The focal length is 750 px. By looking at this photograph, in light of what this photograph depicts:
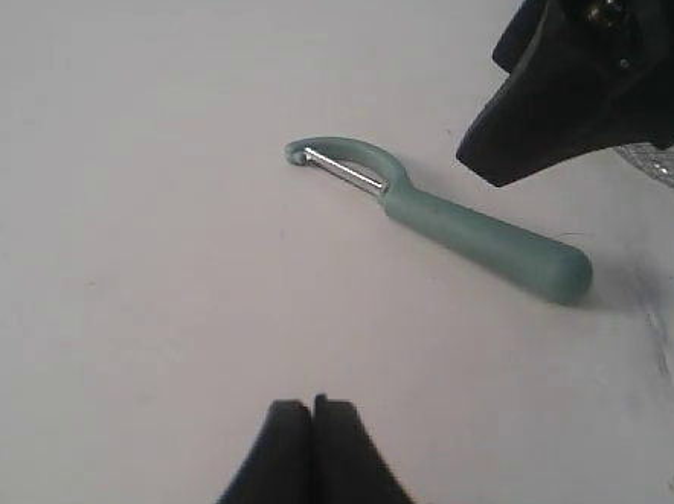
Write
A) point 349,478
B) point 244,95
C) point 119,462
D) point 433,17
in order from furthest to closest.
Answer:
point 433,17 > point 244,95 > point 119,462 > point 349,478

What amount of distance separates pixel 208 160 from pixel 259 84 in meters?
0.082

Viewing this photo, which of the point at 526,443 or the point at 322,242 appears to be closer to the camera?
the point at 526,443

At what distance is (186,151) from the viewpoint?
387 mm

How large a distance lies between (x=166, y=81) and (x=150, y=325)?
0.198 metres

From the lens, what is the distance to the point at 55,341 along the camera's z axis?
285mm

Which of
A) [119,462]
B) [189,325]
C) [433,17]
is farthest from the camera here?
[433,17]

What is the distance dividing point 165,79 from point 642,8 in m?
0.308

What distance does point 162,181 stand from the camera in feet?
1.201

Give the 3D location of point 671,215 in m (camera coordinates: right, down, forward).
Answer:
(0.157, -0.017, 0.364)

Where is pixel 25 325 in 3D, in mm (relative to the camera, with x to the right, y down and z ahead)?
(-123, 29, 291)

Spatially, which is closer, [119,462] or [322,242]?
[119,462]

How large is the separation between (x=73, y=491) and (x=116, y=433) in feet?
0.079

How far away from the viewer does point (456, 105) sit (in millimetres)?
432

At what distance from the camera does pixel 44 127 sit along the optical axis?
39.9 centimetres

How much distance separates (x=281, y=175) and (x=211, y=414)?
0.149 meters

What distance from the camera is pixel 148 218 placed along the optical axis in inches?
13.56

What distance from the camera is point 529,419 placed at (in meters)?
0.269

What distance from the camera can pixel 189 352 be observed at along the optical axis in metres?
0.285

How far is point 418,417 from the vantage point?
26.7cm

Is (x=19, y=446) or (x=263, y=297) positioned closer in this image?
(x=19, y=446)

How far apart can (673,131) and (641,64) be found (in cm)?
2.5

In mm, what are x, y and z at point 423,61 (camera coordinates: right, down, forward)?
(53, -118, 471)
